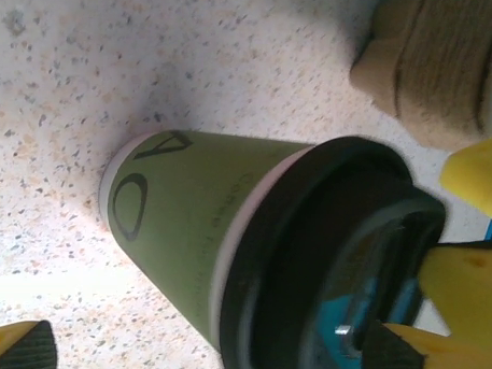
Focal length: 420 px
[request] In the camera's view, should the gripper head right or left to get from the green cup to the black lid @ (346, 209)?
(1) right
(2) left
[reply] (1) right
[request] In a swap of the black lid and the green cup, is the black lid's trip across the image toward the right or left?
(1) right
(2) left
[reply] (2) left
